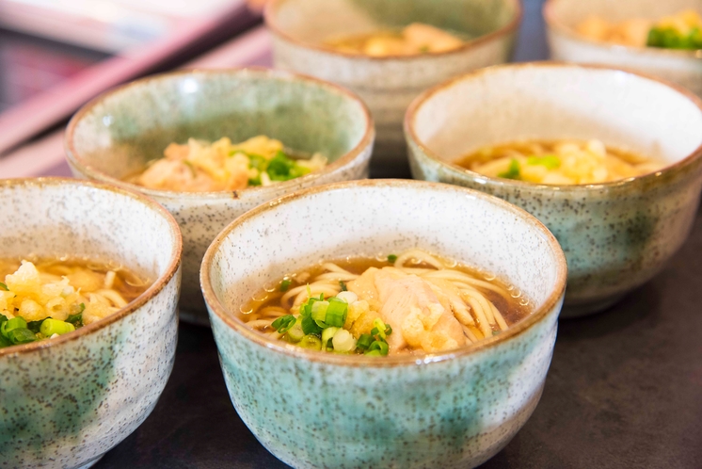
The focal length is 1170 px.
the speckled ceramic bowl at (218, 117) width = 0.137 m
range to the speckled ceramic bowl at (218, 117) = 0.544 m
